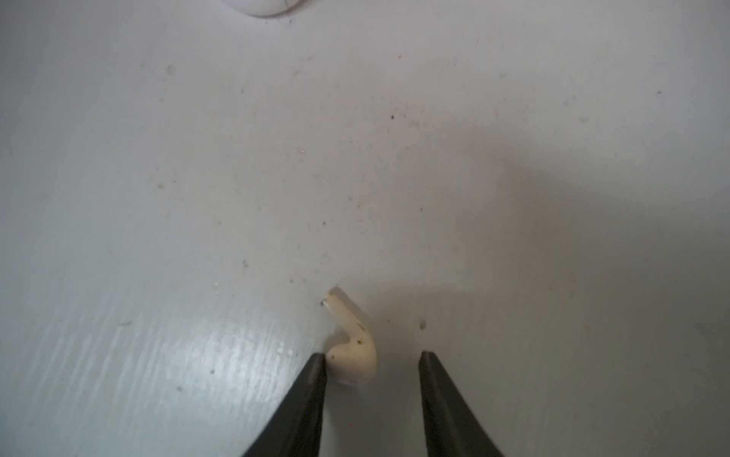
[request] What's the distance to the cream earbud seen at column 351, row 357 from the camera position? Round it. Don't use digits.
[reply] Ten centimetres.
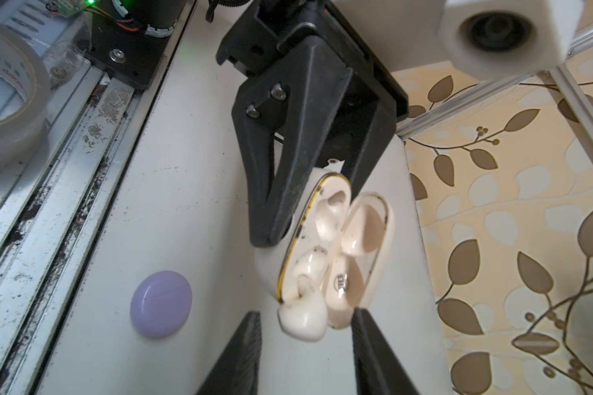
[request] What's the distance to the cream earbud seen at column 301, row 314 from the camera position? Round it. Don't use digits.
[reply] Nine centimetres.
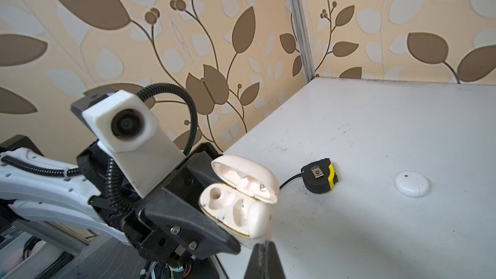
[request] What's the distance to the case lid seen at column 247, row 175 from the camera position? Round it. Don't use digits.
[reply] Twelve centimetres.
